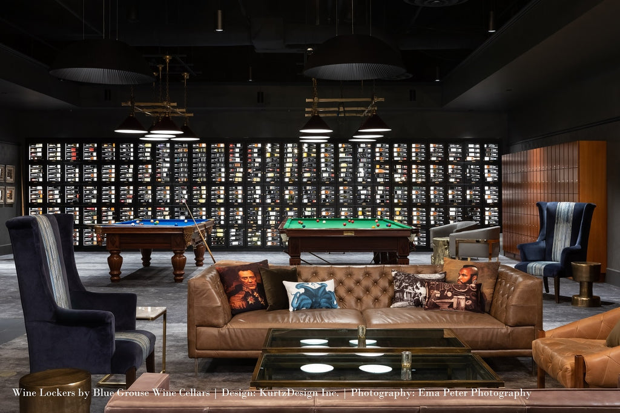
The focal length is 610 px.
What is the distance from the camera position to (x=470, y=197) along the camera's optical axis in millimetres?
13828

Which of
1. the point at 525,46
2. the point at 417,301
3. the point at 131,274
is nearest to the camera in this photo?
the point at 417,301

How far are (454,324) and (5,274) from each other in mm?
8205

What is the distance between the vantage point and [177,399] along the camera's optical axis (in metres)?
1.69

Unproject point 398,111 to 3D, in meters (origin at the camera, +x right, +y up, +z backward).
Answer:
(2.02, 2.17, -13.95)

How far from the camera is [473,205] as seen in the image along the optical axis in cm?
1381

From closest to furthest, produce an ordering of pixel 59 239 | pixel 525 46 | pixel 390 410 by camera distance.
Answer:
pixel 390 410, pixel 59 239, pixel 525 46

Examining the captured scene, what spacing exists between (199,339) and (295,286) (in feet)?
3.03

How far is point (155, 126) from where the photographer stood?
912 cm

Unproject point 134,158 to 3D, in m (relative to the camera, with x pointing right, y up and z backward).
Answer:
(-4.00, 1.08, -13.89)

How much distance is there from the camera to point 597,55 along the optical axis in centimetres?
827

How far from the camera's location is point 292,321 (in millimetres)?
4559

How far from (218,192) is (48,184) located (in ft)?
12.8

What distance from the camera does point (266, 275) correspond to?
5.04 metres

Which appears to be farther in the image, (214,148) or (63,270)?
(214,148)

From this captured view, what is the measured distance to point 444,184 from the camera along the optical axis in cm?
1383

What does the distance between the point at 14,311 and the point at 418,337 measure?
5022mm

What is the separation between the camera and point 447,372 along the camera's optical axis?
322 centimetres

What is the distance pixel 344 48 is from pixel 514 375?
8.86ft

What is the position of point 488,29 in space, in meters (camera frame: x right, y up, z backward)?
(2.42, 2.39, -8.27)

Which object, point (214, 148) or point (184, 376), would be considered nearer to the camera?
point (184, 376)

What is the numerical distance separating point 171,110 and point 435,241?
17.0 ft

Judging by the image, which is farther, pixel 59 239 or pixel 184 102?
pixel 184 102
